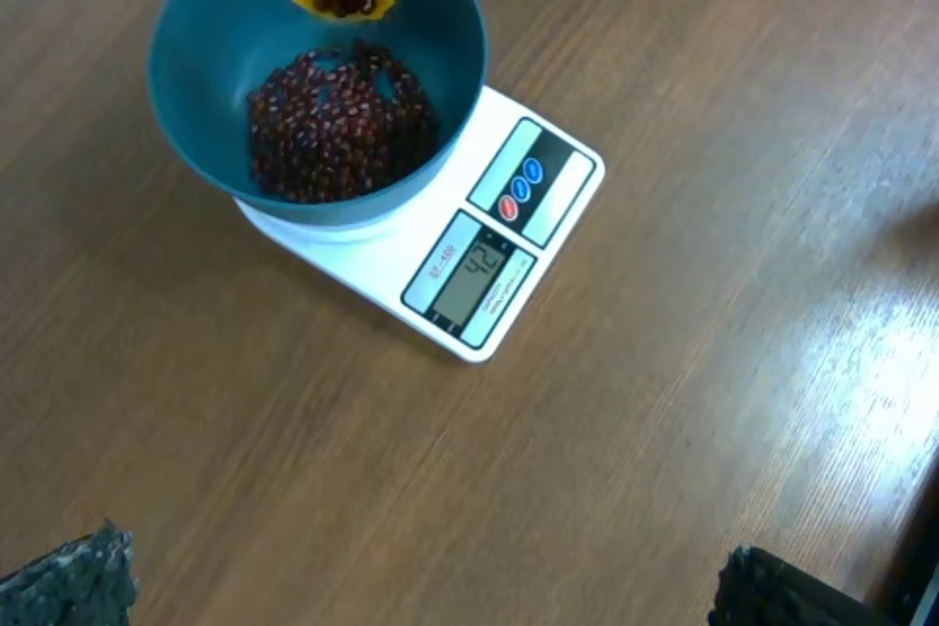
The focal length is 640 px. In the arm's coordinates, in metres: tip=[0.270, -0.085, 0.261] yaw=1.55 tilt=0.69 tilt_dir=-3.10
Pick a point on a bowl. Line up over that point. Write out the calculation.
Bowl: at (194, 98)
Spot straight below the gripper: (457, 522)
Gap right in the image ≈ -0.141 m
Gap up in the image ≈ 0.220 m
Image right, in the arm's axes = (cos(yaw), sin(yaw)) = (cos(1.55), sin(1.55)) = (0.021, 1.000)
Image up, in the arm's axes = (-sin(yaw), cos(yaw)) = (-1.000, 0.021)
Move = gap right × image right + gap up × image up = -0.141 × (0.021, 1.000) + 0.220 × (-1.000, 0.021) = (-0.223, -0.136) m
New position = tip + move = (0.270, -0.085) + (-0.223, -0.136) = (0.047, -0.221) m
Length of the move = √((-0.223)² + (-0.136)²) = 0.261 m
Already lined up (within 0.02 m)? 0.261 ≥ 0.02, so no
